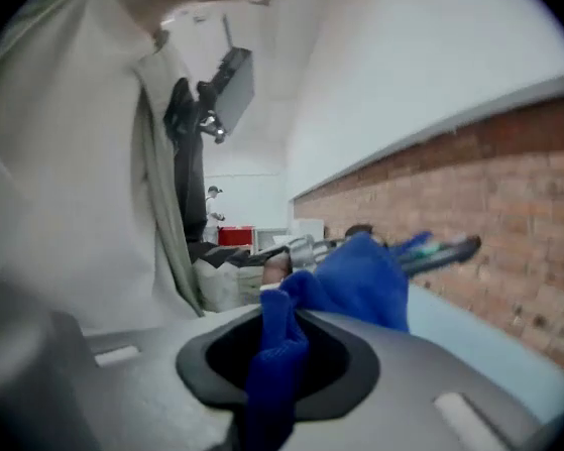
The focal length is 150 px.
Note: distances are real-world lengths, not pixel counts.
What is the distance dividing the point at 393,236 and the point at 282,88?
2.723 m

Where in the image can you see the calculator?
[443,251]

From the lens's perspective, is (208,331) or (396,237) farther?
(396,237)

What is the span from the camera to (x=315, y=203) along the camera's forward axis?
7.237ft

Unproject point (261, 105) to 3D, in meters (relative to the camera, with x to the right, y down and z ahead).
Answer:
(-0.380, -2.303, 2.496)

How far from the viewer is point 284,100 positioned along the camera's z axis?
7.735 feet

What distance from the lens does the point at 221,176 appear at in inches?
149.63

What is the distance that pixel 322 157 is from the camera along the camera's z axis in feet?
4.940

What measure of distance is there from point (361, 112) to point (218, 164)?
3846mm

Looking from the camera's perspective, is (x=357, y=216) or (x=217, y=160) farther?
(x=217, y=160)

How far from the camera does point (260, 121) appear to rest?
3.068 meters

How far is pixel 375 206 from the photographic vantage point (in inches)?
37.48

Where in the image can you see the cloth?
[361,274]

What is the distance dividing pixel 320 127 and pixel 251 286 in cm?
177.1

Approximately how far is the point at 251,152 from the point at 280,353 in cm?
427.6

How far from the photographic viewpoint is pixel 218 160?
149.12 inches

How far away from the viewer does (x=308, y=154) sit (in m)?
1.934

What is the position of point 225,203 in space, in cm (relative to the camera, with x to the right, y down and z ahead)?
(-146.5, -58.2, 381.3)

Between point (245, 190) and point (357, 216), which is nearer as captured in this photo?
point (357, 216)
